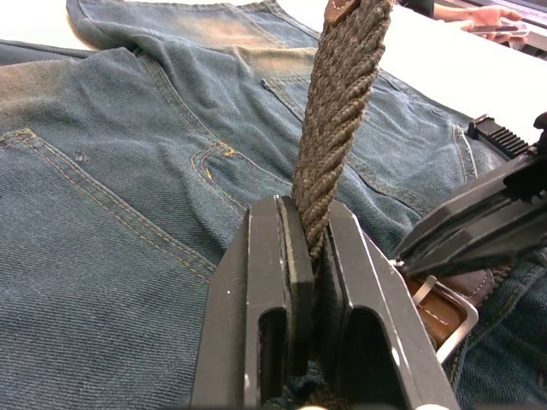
1. For this photo, is the point at (119, 168) or the braided belt seen at (341, 110) closer to the camera?
A: the point at (119, 168) B: the braided belt seen at (341, 110)
B
2. With the point at (44, 310) as zero, what's the depth of the point at (46, 200)?
A: 1.5 in B: 0.8 in
A
3. Camera-to-point at (52, 337) range?
A: 3.1 in B: 4.9 in
B
